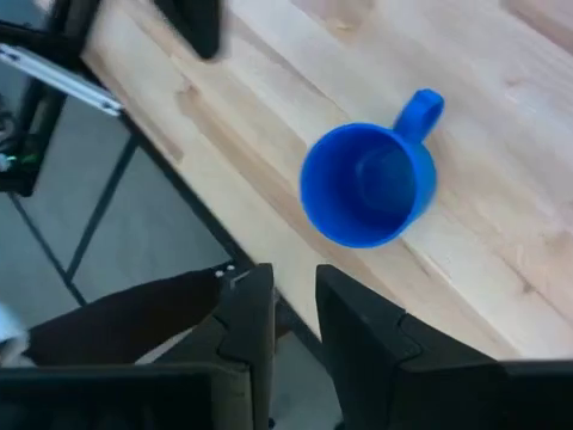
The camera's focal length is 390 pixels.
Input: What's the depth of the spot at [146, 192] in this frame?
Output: roughly 165.2 cm
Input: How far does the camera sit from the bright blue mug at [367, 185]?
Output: roughly 35.8 cm
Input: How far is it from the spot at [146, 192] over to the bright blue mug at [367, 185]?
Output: roughly 146.4 cm
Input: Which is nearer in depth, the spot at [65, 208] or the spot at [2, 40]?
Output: the spot at [2, 40]
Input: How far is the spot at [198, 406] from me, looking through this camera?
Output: roughly 3.5 cm
